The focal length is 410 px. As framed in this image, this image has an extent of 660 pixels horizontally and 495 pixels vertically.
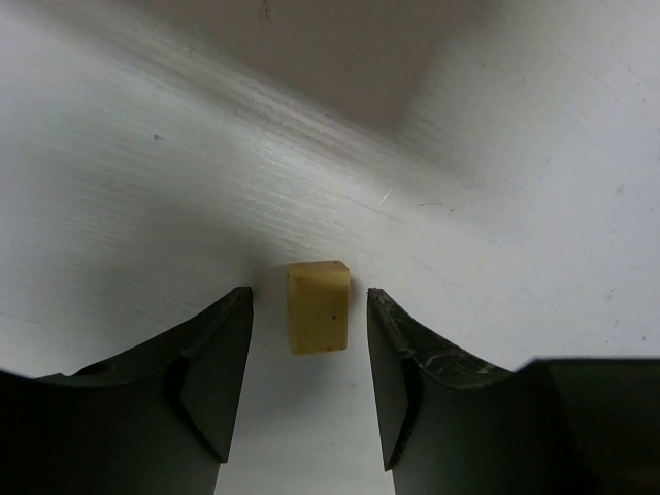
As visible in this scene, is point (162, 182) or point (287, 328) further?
point (287, 328)

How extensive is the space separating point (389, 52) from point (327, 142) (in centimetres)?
3.7

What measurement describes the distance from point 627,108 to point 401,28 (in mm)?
107

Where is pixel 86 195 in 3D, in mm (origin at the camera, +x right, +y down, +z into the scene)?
(-76, -18, 129)

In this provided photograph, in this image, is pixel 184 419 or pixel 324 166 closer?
pixel 184 419

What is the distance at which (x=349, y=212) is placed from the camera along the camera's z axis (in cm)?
15.2

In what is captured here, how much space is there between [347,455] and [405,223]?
4.39 inches

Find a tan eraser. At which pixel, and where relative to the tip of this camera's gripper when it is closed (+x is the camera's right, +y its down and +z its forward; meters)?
(318, 305), offset (0.004, 0.002, -0.006)

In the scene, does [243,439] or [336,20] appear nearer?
[336,20]

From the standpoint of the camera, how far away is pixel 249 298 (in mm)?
141

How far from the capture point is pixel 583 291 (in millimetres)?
192

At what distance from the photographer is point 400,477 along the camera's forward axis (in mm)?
85

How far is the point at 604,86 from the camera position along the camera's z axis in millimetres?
161

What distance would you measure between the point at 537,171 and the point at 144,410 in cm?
16.6

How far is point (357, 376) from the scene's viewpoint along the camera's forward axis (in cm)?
17.5

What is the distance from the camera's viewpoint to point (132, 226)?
5.32 inches

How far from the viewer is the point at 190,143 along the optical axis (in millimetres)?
132

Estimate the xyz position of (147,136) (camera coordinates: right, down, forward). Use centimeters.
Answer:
(-5.5, -3.7, 12.8)
